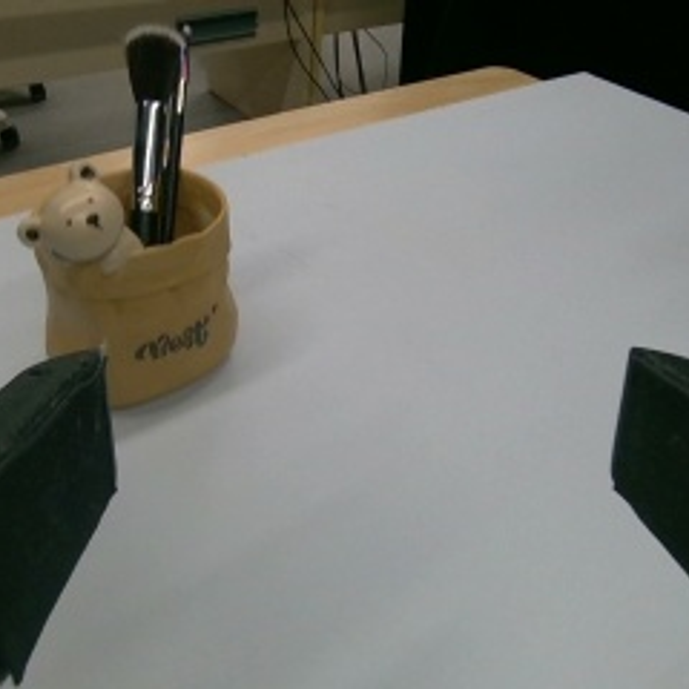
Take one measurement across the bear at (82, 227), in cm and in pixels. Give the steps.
True span ≈ 3.1 cm
Endpoints: (50, 198), (121, 261)
Apparent span = sqrt((121 - 50)^2 + (261 - 198)^2) = 95 px
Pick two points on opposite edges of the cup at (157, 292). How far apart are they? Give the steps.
True span ≈ 8.7 cm
Endpoints: (46, 350), (227, 256)
Apparent span = sqrt((227 - 46)^2 + (350 - 256)^2) = 204 px
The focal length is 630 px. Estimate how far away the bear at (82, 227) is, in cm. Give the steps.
Depth = focal length * true span / apparent span = 630 * 3.1 / 95 = 20.6 cm
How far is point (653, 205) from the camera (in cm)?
42.9
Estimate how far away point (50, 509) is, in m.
0.078
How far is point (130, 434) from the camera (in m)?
0.262
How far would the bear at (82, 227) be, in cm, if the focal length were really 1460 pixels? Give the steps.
Depth = focal length * true span / apparent span = 1460 * 3.1 / 95 = 47.6 cm
